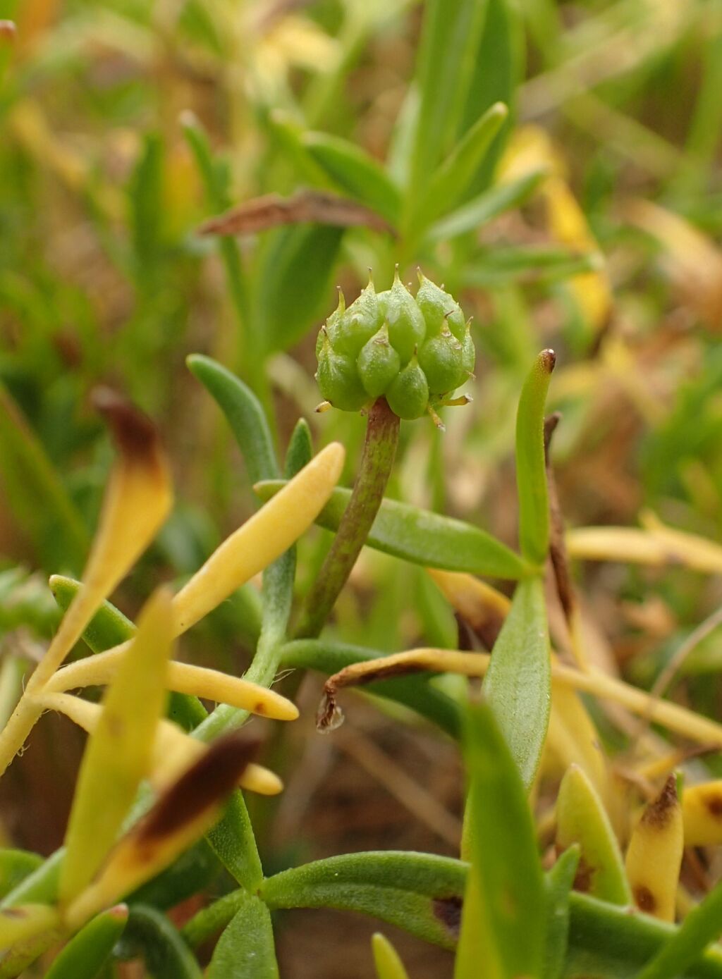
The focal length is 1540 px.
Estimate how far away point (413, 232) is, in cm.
11.2
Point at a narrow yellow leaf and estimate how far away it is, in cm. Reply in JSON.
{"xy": [118, 747], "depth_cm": 6.3}
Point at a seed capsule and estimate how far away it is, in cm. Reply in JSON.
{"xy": [396, 349], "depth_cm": 7.3}
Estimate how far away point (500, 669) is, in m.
0.080
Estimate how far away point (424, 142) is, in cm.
11.2
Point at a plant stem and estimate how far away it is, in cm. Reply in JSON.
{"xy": [354, 517], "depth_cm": 7.8}
